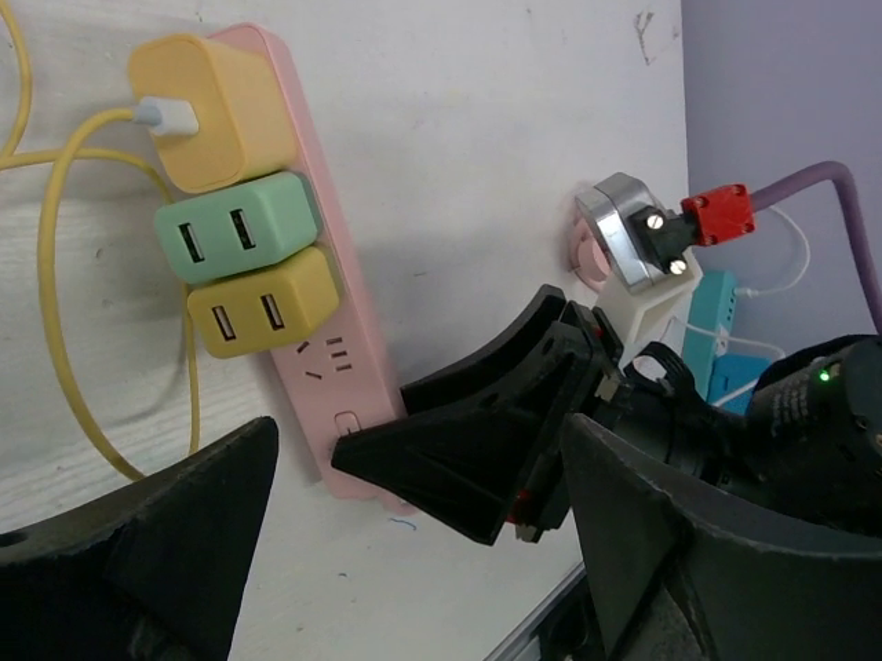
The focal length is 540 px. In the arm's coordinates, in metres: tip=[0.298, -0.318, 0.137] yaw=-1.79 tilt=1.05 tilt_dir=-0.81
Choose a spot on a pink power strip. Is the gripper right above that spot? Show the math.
Pink power strip: pixel (338, 375)
Going straight down, the gripper lands at: (232, 380)
Offset right in the image ≈ 0.032 m
Offset up in the image ≈ 0.003 m
Image right, in the arm's axes = (cos(yaw), sin(yaw)) = (cos(-1.79), sin(-1.79)) = (-0.217, -0.976)
Image up, in the arm's axes = (-sin(yaw), cos(yaw)) = (0.976, -0.217)
Move = offset right × image right + offset up × image up = 0.032 × (-0.217, -0.976) + 0.003 × (0.976, -0.217) = (-0.004, -0.032) m
Goal = tip + move = (0.298, -0.318) + (-0.004, -0.032) = (0.294, -0.350) m
Length of the move = √((-0.004)² + (-0.032)²) = 0.032 m
Lined up (within 0.02 m)? 0.032 ≥ 0.02, so no
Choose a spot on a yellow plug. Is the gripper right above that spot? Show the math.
Yellow plug: pixel (245, 141)
Going straight down, the gripper lands at: (232, 380)
Offset right in the image ≈ -0.025 m (measured parallel to the ground, though from here the point appears right of the landing spot)
Offset up in the image ≈ 0.084 m
Image right, in the arm's axes = (cos(yaw), sin(yaw)) = (cos(-1.79), sin(-1.79)) = (-0.217, -0.976)
Image up, in the arm's axes = (-sin(yaw), cos(yaw)) = (0.976, -0.217)
Move = offset right × image right + offset up × image up = -0.025 × (-0.217, -0.976) + 0.084 × (0.976, -0.217) = (0.087, 0.006) m
Goal = tip + move = (0.298, -0.318) + (0.087, 0.006) = (0.385, -0.312) m
Length of the move = √(0.087² + 0.006²) = 0.087 m
Lined up (within 0.02 m)? 0.087 ≥ 0.02, so no
